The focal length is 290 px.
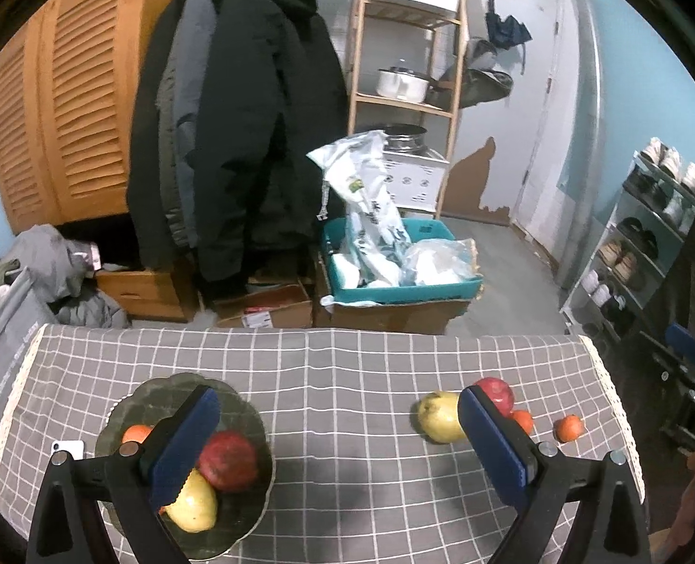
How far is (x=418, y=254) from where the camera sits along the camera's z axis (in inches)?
25.51

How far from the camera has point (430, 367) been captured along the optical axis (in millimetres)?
420

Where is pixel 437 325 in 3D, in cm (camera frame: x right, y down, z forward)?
(22.6, 10.8, 70.0)

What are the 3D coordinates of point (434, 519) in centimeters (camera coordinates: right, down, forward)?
(10.7, 27.6, 24.5)

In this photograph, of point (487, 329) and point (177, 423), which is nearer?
point (177, 423)

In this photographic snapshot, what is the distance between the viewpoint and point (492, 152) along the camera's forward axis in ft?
4.906

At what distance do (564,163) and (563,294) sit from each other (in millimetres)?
799

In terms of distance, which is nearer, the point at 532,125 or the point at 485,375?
the point at 485,375

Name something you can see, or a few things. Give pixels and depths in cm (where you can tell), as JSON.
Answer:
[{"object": "orange", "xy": [136, 434], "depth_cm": 23.6}, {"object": "yellow pear", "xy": [194, 502], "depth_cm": 19.2}, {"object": "small white card", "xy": [67, 448]}, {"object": "shoe rack", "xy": [638, 240]}, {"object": "red apple", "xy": [228, 462], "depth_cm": 23.5}, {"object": "grey checked cloth", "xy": [340, 363], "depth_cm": 39.7}]

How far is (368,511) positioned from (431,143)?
1.158m

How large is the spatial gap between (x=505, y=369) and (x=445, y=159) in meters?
0.599

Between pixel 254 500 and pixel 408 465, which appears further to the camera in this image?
pixel 408 465

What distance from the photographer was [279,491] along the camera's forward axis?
249 millimetres

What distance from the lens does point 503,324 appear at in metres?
1.053

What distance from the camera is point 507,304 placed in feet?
3.807

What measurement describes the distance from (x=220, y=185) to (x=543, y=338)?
68.4 centimetres

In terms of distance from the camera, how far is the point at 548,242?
60.54 inches

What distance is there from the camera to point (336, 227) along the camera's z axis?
2.396ft
